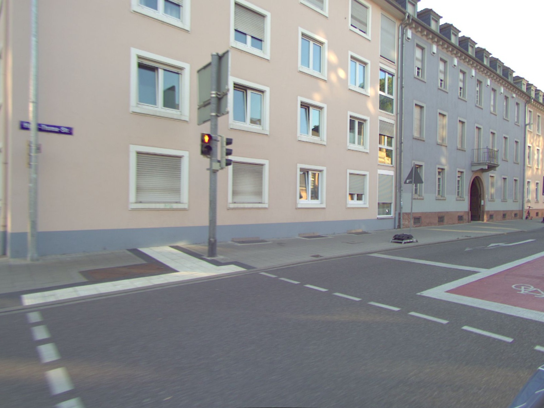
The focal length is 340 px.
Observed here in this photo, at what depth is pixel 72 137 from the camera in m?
8.56

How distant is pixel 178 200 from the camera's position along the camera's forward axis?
10.5 metres

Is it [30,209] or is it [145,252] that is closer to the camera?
[30,209]

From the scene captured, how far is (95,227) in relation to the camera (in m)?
8.95

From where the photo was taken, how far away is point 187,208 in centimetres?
1056

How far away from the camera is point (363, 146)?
642 inches

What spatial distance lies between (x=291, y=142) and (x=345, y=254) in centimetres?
538

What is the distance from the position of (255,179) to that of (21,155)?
22.3 feet

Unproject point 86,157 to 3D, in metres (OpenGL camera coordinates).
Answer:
(-4.78, 1.14, -8.77)

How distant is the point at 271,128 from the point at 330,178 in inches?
149

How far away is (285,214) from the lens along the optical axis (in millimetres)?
13140

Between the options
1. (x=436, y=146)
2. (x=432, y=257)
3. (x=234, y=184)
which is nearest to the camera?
(x=432, y=257)

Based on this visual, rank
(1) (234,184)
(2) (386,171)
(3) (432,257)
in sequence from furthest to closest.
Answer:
(2) (386,171), (1) (234,184), (3) (432,257)

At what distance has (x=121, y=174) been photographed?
30.6 ft

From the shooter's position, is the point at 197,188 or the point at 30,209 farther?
the point at 197,188

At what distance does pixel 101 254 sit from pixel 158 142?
11.1 ft

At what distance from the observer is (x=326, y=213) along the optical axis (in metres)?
14.7

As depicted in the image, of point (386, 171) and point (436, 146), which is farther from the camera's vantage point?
point (436, 146)

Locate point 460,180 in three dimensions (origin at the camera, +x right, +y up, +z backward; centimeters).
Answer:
(1348, 163, -2388)

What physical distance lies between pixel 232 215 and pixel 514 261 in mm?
8286

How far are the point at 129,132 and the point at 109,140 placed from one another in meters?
0.57

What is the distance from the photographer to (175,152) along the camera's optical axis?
10.3 metres

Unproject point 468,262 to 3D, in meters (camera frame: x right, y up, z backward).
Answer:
(5.01, -1.44, -8.53)
